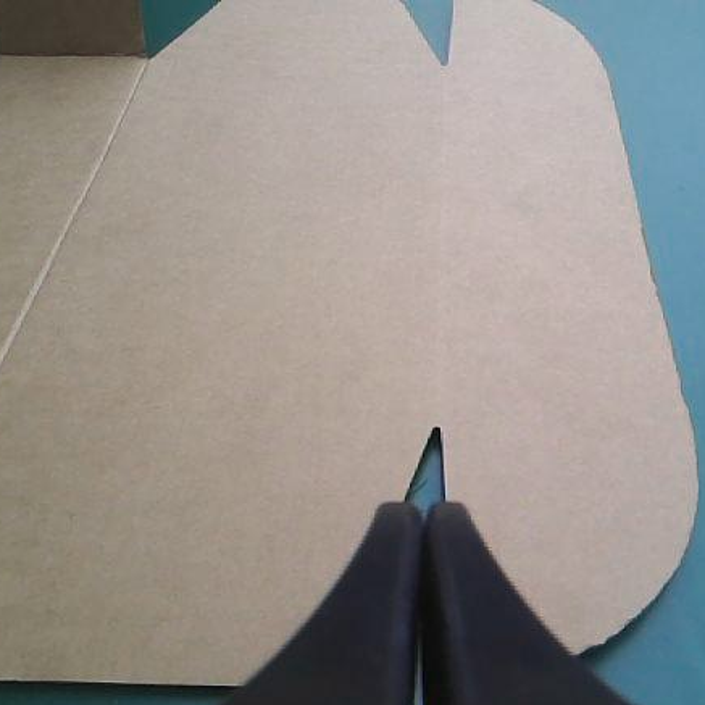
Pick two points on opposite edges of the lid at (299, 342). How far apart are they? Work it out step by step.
True size ≈ 27.9 cm
Opposite edges: (15, 342), (670, 342)
Size in the image = 670 − 15 = 655 px
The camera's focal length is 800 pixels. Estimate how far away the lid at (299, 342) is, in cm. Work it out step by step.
Distance = focal length × true size ÷ size in the image = 800 × 27.9 ÷ 655 = 34.1 cm
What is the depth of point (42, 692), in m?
0.247
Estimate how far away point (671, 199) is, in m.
0.413
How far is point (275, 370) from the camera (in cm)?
33.1
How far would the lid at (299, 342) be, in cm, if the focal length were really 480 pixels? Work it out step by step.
Distance = focal length × true size ÷ size in the image = 480 × 27.9 ÷ 655 = 20.4 cm
